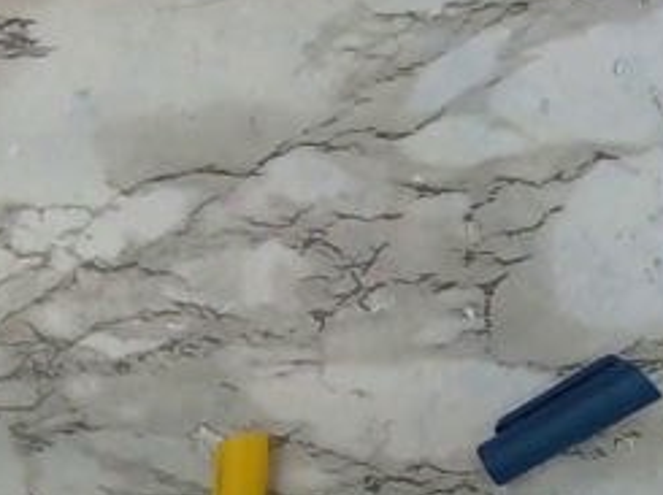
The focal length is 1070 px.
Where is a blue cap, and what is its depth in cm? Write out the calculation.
Position in the image: (607, 390)
Edges: (483, 460), (642, 372)
Apparent span = sqrt((642 - 483)^2 + (460 - 372)^2) = 182 px
Actual span: about 4.0 cm
Depth = focal length * actual span / apparent span = 1070 * 4.0 / 182 = 23.5 cm
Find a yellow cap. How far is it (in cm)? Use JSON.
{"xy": [242, 463], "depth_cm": 26.0}
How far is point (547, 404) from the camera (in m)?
0.243
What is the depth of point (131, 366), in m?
0.279
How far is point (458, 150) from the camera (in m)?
0.256
